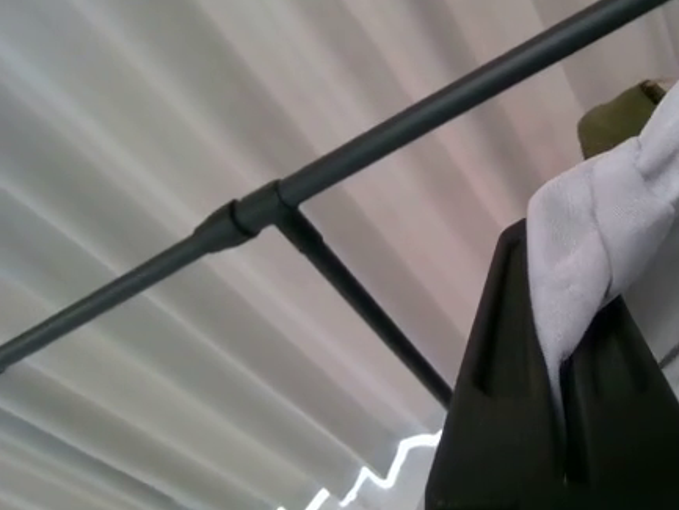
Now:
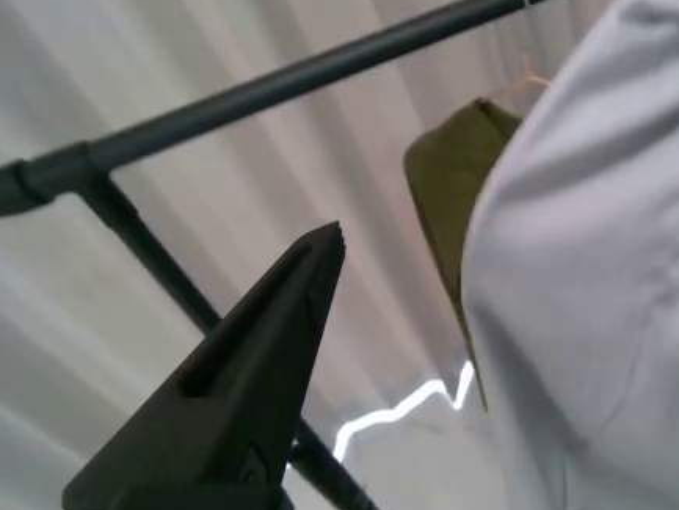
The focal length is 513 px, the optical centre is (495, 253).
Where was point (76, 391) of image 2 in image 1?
[290, 355]
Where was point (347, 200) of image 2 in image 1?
[502, 175]
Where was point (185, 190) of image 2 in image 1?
[363, 183]
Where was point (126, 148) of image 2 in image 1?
[309, 183]
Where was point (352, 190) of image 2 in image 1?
[509, 173]
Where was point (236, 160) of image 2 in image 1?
[403, 152]
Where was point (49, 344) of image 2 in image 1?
[269, 316]
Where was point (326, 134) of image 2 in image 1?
[483, 119]
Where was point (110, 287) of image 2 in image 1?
[309, 270]
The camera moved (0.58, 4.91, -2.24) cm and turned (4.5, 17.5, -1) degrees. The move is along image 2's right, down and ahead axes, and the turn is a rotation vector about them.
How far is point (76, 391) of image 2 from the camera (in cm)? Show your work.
Match in image 1: (290, 355)
Lens distortion: small
Corrected for the turn = (290, 355) rotated by (-4.5, -17.5, 1) degrees = (65, 417)
Parallax in y = 417 - 391 = 26 px
Pixels from centre = 417 - 253 = 164 px
Depth = (focal length * move down - pixels from centre * move ahead) / parallax = (513 * 4.91 - 164 * (-2.24)) / 26 = (2518.83 - (-367.36)) / 26 = 2886.19 / 26 = 111.0 cm
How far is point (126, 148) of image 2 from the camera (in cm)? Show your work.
Match in image 1: (309, 183)
Lens distortion: small
Corrected for the turn = (309, 183) rotated by (-4.5, -17.5, 1) degrees = (106, 210)
Parallax in y = 210 - 148 = 62 px
Pixels from centre = 210 - 253 = -43 px
Depth = (focal length * move down - pixels from centre * move ahead) / parallax = (513 * 4.91 - (-43) * (-2.24)) / 62 = (2518.83 - 96.32) / 62 = 2422.51 / 62 = 39.1 cm
